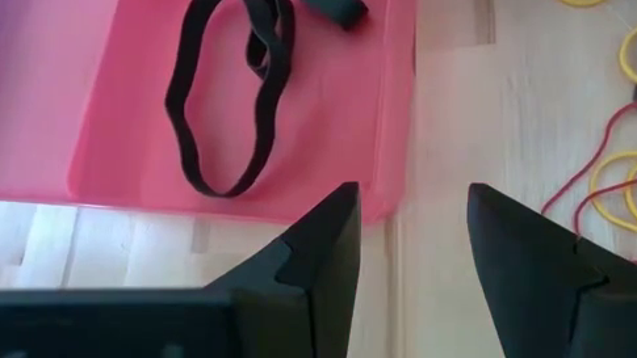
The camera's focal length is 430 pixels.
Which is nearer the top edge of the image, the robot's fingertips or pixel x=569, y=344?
the robot's fingertips
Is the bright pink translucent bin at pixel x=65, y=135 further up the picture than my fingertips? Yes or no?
yes
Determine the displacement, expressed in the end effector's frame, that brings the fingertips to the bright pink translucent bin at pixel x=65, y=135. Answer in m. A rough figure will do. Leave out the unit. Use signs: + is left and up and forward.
(0.22, -0.05, 0.17)
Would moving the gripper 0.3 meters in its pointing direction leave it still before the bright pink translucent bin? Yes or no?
no
